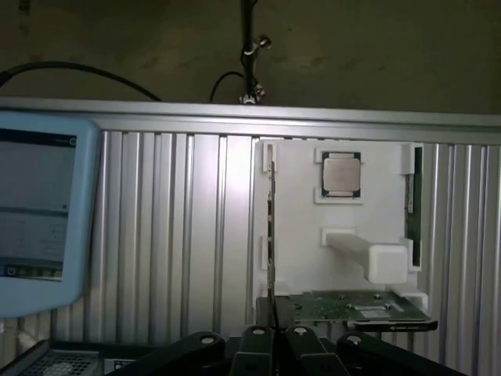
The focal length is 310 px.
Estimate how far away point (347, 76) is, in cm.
122.9
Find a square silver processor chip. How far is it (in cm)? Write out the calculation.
Location: (341, 166)
Edges: (341, 153), (341, 197)
Size in pixels = 197 - 153 = 44 px
Actual size: about 5.0 cm
Distance from the camera = focal length * actual size / size in pixels = 310 * 5.0 / 44 = 35.2 cm
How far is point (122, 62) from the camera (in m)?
1.231
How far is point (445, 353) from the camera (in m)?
0.373
